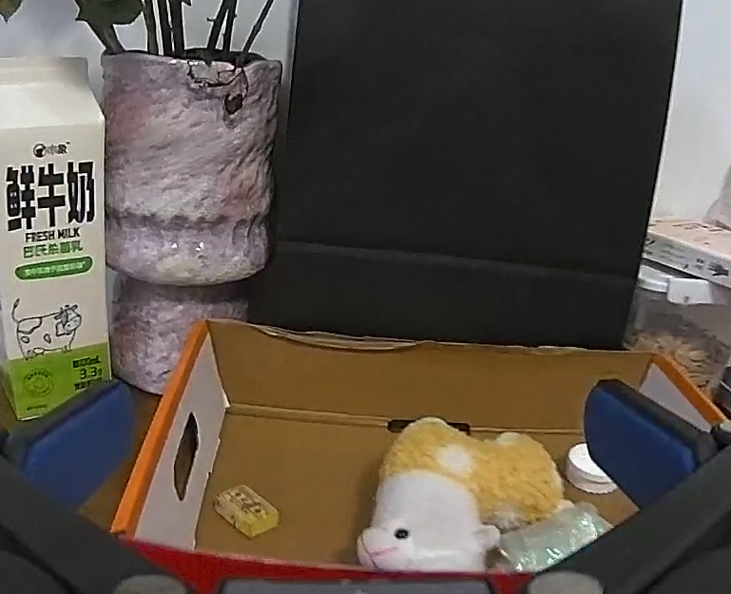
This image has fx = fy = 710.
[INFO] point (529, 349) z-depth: 18.9 in
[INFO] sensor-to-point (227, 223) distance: 17.8 in
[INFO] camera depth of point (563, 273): 18.7 in
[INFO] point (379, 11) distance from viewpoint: 16.5 in
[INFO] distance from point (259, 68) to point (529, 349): 10.2 in
